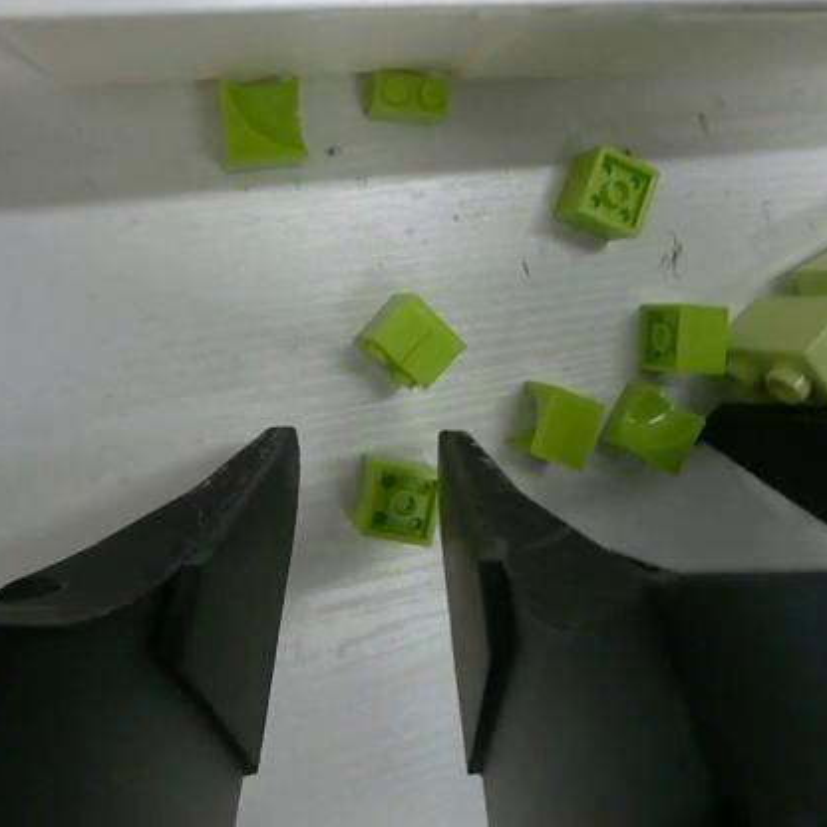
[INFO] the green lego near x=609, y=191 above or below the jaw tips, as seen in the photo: above
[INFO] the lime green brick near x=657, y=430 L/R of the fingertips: right
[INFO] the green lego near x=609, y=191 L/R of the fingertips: right
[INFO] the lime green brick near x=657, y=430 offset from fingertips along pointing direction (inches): 0.8
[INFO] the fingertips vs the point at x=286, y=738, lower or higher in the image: higher
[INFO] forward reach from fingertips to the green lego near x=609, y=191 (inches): 2.2
